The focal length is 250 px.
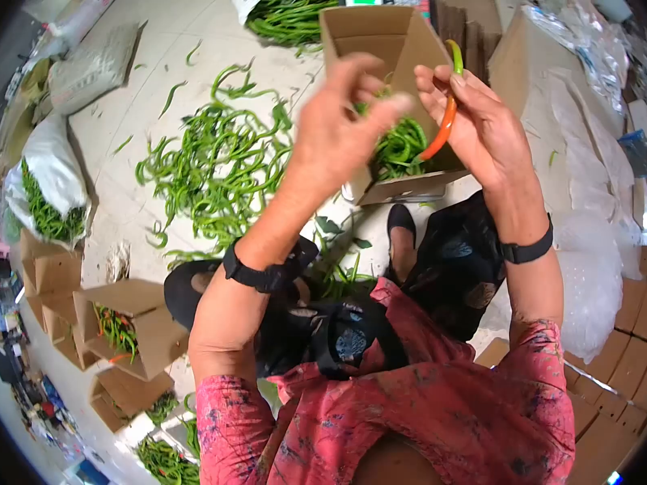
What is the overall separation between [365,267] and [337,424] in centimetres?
56.2

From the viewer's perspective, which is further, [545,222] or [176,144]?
[176,144]

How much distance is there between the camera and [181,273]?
0.357 metres

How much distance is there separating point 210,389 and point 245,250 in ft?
0.507

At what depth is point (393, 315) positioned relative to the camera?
396mm

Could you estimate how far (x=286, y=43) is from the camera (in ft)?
2.304

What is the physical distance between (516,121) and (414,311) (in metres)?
0.345

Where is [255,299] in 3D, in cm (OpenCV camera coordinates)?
(-6.9, 5.8, 24.1)

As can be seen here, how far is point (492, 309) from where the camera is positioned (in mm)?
398

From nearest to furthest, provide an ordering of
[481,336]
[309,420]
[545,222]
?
[545,222], [309,420], [481,336]

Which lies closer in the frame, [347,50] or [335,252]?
[347,50]

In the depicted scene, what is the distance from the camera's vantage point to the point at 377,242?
731 millimetres

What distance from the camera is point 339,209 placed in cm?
73.4

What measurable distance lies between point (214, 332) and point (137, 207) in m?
0.851

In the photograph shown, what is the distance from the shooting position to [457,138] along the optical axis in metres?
0.201

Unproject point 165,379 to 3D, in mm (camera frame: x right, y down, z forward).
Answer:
(-703, 620, 821)

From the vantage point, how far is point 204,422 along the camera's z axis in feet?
0.594

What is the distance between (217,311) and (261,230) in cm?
10.3

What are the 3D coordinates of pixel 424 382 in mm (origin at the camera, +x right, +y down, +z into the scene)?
(121, 172, 250)

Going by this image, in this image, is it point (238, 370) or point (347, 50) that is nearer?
point (238, 370)

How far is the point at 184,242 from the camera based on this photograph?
78.4 cm

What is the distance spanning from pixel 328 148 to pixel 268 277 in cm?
13.2

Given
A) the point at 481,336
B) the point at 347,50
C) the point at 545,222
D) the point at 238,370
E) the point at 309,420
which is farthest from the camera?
the point at 481,336
